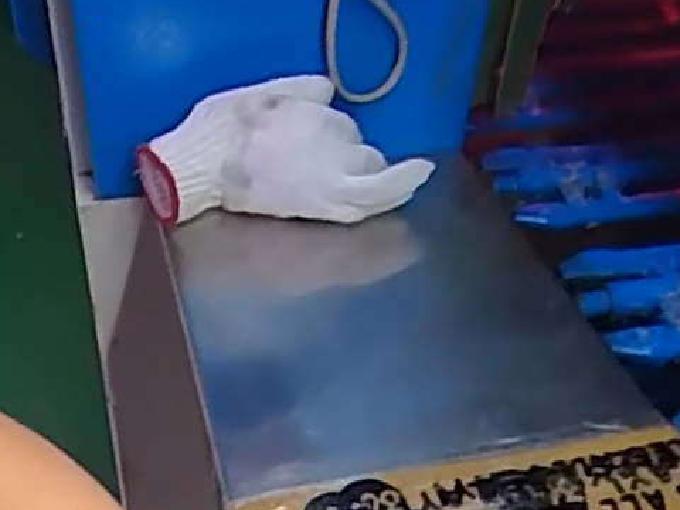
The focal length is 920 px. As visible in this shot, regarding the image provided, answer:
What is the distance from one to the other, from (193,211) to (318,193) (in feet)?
0.276

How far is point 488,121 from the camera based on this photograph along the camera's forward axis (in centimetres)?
81.1

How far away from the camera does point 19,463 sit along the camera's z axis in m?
0.293

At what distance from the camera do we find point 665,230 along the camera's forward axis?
0.711m

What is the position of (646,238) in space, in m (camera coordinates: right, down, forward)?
(0.218, -0.011, 0.695)

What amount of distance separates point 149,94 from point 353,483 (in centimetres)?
46.7

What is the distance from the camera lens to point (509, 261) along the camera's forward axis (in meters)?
0.640

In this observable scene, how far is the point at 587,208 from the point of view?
733mm

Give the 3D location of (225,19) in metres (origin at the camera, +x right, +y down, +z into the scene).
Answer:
(-0.089, -0.181, 0.706)

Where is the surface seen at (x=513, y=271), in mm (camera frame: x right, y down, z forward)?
(113, 11, 632)

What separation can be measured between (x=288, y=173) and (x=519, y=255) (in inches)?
6.63

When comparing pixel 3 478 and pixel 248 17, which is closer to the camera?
pixel 3 478

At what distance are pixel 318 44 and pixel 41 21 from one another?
0.661 ft

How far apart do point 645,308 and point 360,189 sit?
20.6 centimetres

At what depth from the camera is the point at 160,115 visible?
816 millimetres

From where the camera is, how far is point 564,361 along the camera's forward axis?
0.547 meters

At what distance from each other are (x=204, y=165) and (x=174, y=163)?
2.1 cm

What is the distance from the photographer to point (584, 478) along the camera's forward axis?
0.477 metres

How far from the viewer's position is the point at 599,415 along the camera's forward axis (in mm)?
512
